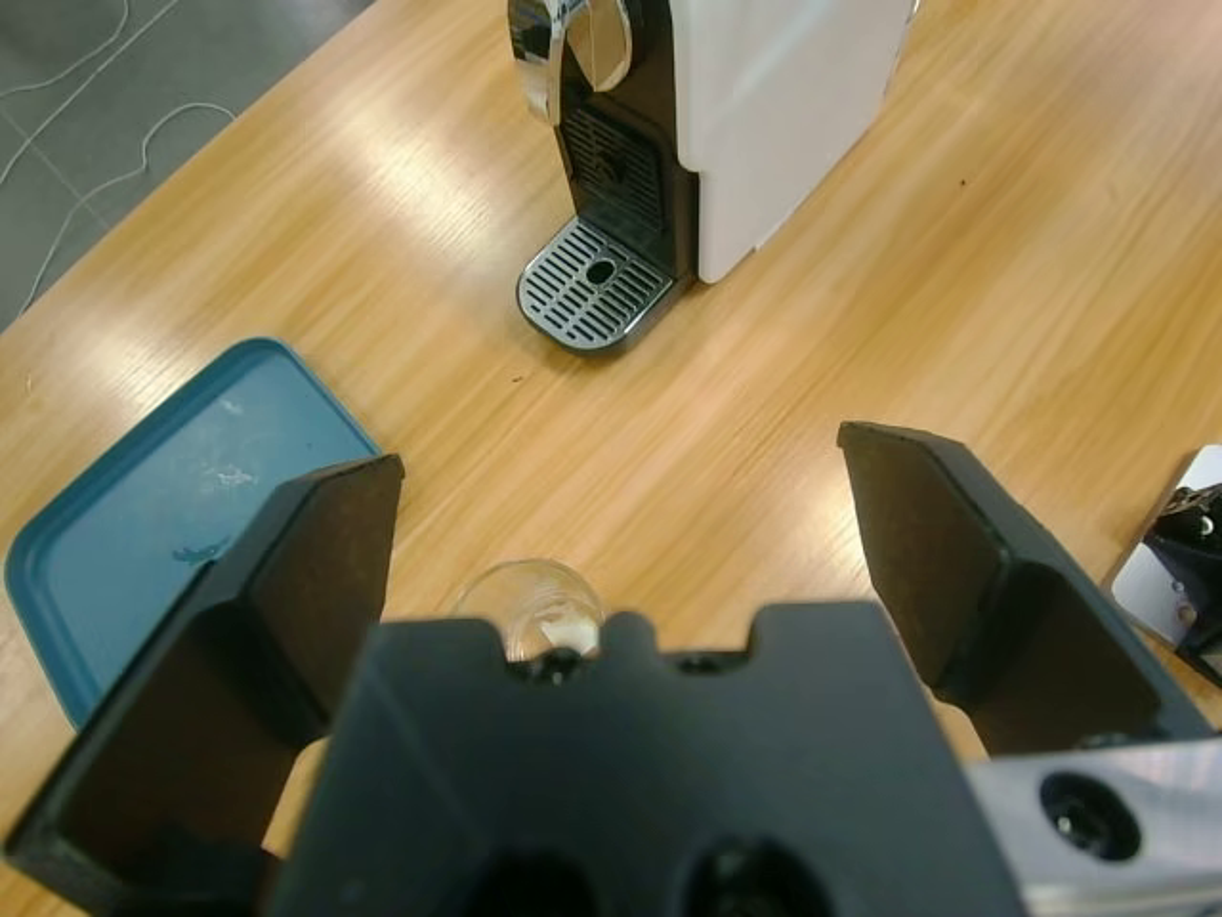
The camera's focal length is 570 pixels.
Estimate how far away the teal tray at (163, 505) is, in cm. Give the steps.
Actual span ≈ 24.3 cm
Edge pixels: (33, 644), (318, 378)
Apparent span = √((318 − 33)² + (644 − 378)²) = 390 px
Distance = focal length × actual span / apparent span = 570 × 24.3 / 390 = 35.5 cm
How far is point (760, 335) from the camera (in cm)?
35.5
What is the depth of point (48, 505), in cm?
36.5
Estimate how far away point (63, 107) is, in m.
1.674
